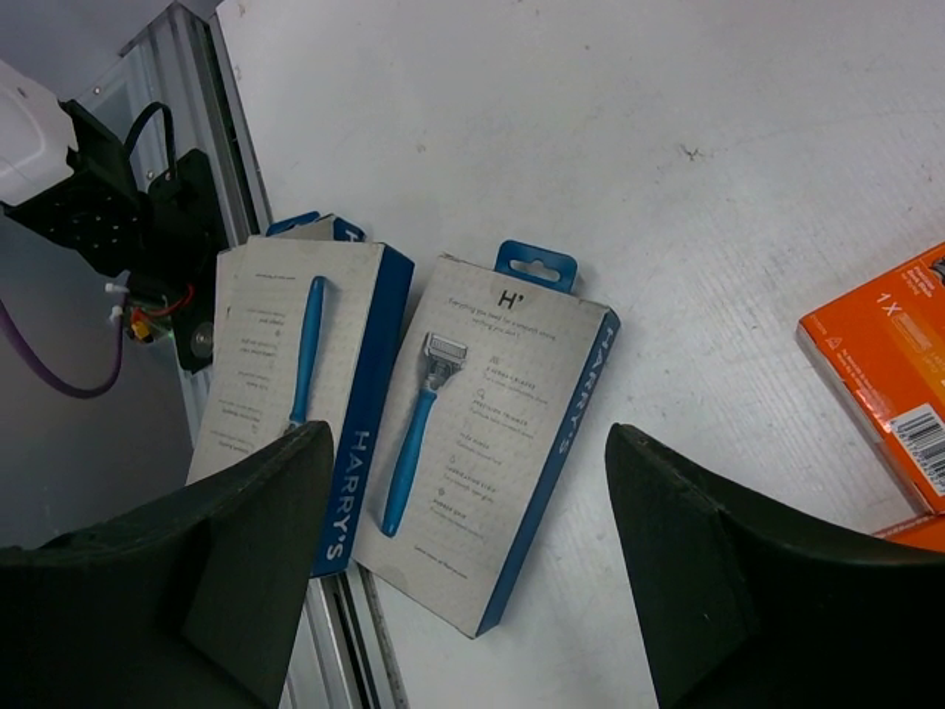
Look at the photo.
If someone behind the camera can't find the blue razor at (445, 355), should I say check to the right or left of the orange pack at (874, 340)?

Left.

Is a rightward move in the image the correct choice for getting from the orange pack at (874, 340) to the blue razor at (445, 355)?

No.

